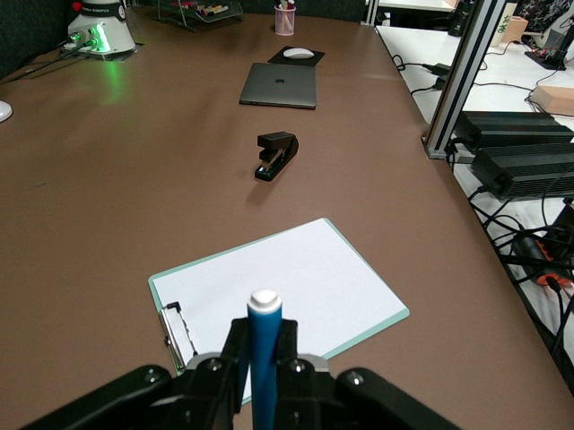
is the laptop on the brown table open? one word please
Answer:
no
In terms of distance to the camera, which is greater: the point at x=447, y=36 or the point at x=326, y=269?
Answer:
point at x=447, y=36
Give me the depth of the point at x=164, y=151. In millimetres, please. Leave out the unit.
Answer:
748
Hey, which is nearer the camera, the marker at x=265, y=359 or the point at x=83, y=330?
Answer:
marker at x=265, y=359
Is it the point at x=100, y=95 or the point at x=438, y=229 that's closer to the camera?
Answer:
point at x=438, y=229
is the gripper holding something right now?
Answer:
yes, a blue marker
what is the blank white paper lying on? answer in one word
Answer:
clipboard
